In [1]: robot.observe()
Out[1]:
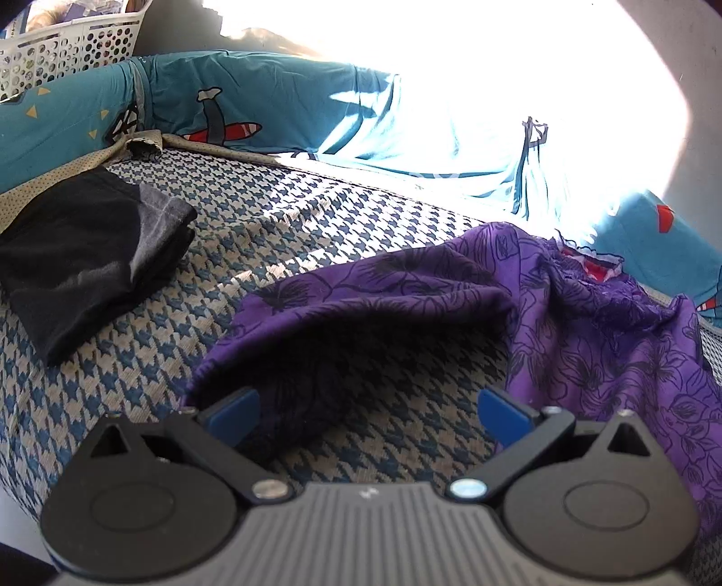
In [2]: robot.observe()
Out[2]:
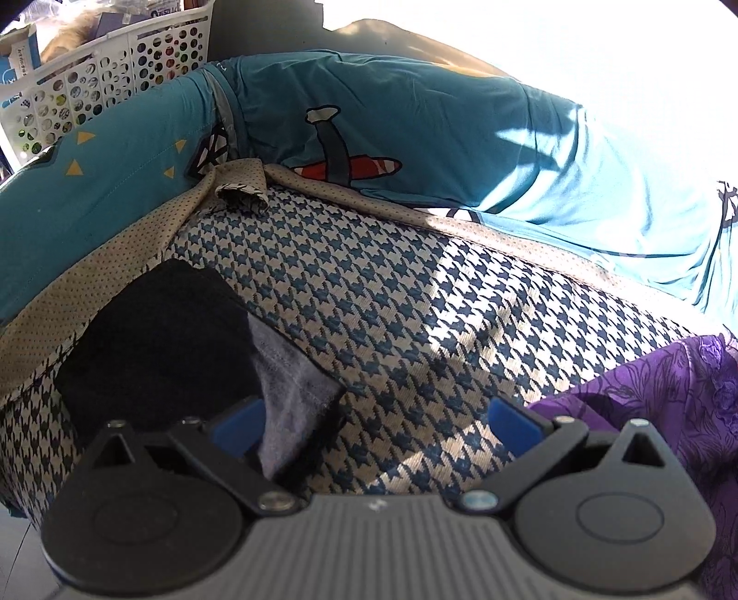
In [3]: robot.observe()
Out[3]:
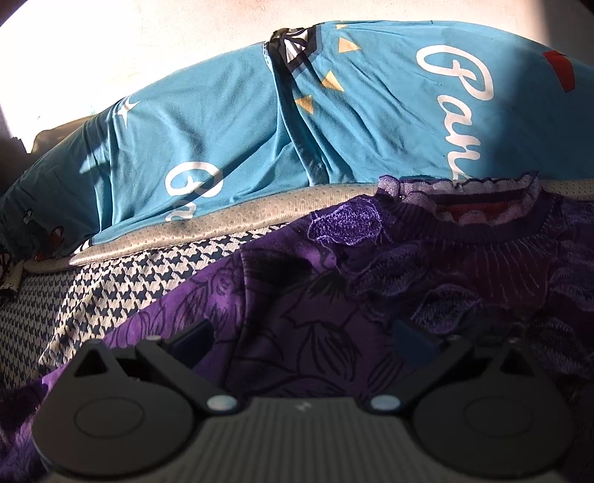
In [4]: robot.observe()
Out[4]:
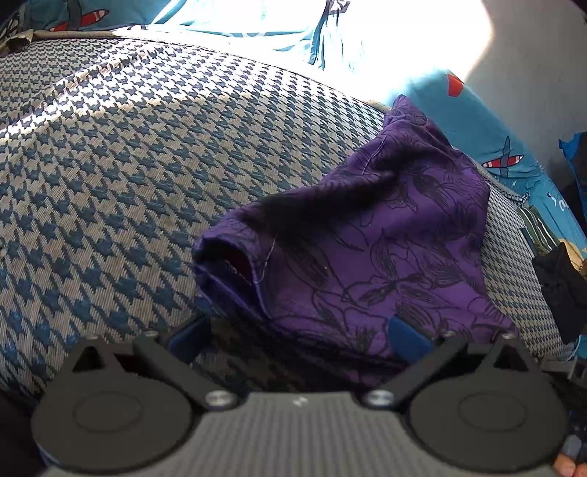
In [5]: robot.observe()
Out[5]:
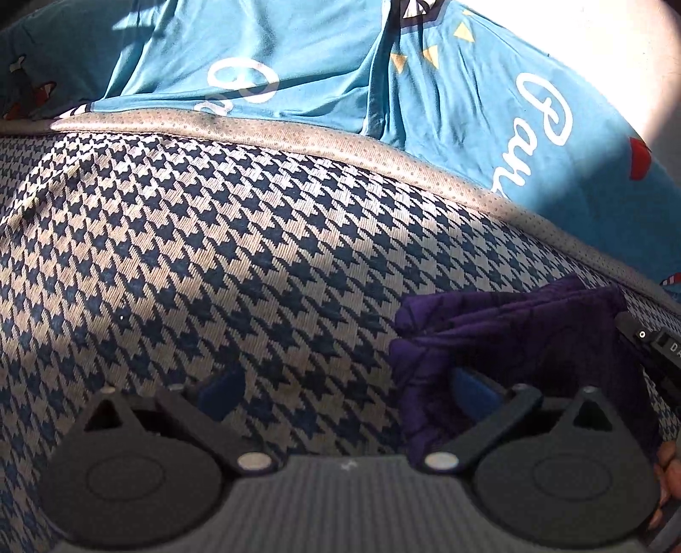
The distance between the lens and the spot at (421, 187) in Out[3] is 221 mm.
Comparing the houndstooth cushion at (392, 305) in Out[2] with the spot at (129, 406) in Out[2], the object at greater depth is the houndstooth cushion at (392, 305) in Out[2].
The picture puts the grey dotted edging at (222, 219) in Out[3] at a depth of 267 mm.
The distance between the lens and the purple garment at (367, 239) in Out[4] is 231 mm.
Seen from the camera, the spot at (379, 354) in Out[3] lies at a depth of 144 mm.
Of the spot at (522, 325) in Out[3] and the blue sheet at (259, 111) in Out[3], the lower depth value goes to the spot at (522, 325) in Out[3].
